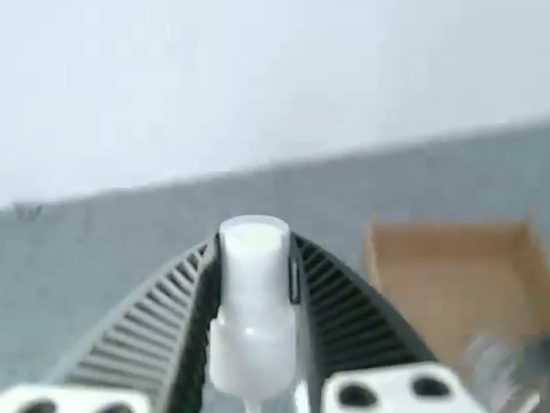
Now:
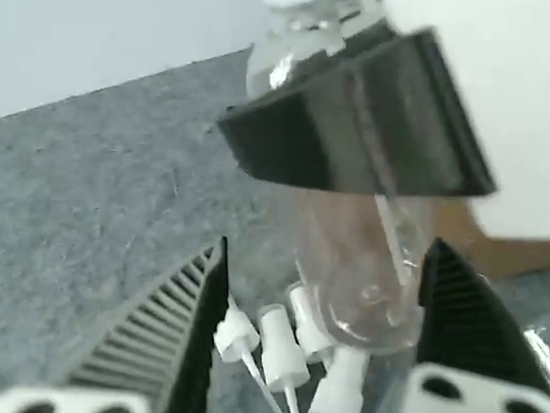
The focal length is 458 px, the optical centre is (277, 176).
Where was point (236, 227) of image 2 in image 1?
hidden
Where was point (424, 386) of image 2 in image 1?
on the gripper
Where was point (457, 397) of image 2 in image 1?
on the gripper
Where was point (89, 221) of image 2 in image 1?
hidden
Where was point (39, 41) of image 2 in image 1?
[185, 116]
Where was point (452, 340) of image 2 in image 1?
on the gripper
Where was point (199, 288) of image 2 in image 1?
on the gripper
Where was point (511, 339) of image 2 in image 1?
on the gripper
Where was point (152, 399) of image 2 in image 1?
on the gripper
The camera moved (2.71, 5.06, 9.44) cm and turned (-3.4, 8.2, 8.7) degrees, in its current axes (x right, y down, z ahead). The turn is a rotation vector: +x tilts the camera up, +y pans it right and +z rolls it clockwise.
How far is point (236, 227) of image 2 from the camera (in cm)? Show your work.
Same point in image 1: hidden, so can't triangulate
Depth ≈ 35.2 cm
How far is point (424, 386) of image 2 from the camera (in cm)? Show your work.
Same point in image 1: it moves with the camera, so can't triangulate
Depth ≈ 7.4 cm
